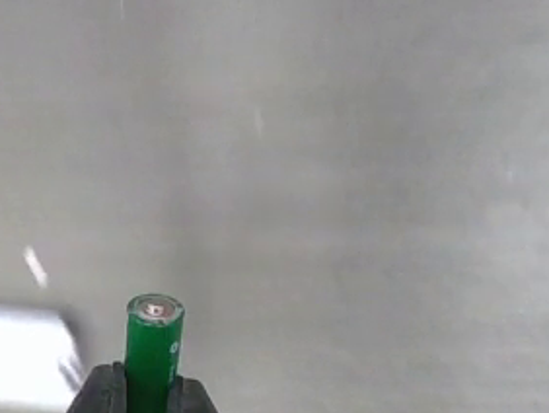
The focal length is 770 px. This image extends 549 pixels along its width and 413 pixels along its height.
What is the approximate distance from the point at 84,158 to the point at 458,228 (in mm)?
107

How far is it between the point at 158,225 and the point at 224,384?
5.2 centimetres

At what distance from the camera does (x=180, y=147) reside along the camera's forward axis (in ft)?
0.723

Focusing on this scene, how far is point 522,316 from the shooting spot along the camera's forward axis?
0.220m

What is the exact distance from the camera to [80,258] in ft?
0.737

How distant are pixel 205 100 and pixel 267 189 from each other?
3.1 cm

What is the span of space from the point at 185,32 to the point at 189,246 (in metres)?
0.060

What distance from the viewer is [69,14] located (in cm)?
21.8

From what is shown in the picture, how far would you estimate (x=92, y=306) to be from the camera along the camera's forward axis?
0.226m

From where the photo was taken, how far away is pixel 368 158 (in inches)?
8.59

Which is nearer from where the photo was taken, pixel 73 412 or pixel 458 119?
pixel 73 412

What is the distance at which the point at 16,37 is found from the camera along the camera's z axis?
220mm

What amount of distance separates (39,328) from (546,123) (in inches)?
6.01

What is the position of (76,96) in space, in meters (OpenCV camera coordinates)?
(-0.057, -0.032, 0.220)

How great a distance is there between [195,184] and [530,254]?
0.308ft

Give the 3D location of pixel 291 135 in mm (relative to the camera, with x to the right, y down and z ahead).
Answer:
(4, -19, 219)

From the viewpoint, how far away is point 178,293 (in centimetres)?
22.4

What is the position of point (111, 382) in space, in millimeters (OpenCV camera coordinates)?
(-29, 31, 132)

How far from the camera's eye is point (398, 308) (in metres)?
0.222

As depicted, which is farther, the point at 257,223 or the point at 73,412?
the point at 257,223
